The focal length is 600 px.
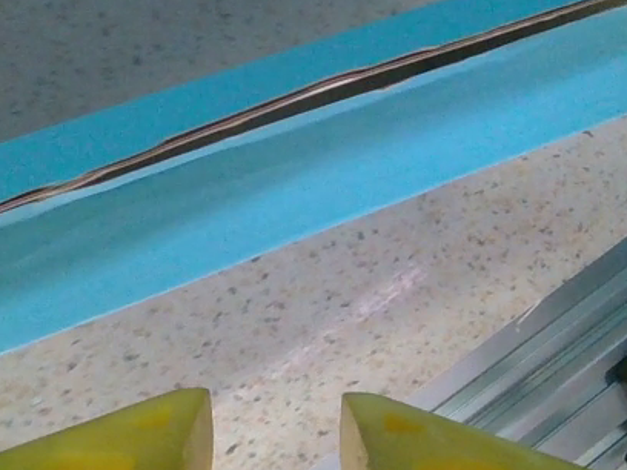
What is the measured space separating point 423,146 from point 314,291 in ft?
0.470

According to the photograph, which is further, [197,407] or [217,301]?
[217,301]

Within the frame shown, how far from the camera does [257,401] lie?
0.876 ft

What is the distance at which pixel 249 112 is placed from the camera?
113mm

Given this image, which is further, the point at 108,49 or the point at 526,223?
the point at 526,223

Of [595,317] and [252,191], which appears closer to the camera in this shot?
[252,191]

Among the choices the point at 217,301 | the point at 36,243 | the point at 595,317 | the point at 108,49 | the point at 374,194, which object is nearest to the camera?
the point at 36,243

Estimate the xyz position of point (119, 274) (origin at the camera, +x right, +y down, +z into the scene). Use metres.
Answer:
(-0.040, 0.008, 0.121)

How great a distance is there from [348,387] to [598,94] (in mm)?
176

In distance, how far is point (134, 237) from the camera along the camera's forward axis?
0.391 ft

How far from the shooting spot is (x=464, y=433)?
7.8 cm

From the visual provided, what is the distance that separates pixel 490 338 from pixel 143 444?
0.255m

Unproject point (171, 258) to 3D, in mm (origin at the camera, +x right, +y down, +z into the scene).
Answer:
(-30, 5, 124)

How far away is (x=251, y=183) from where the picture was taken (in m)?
0.124

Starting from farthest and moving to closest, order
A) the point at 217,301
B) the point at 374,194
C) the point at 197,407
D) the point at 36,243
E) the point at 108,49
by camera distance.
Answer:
the point at 217,301
the point at 108,49
the point at 374,194
the point at 36,243
the point at 197,407

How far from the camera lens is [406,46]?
0.406 ft

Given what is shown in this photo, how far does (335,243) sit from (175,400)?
7.45 inches

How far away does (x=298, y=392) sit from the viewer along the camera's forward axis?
0.894 ft

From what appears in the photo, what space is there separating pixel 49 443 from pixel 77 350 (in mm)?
184

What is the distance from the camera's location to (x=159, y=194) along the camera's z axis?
0.118m

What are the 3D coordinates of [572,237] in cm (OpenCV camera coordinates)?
(12.9, 0.1, 30.8)

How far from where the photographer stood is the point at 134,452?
7.1cm

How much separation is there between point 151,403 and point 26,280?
0.046 metres
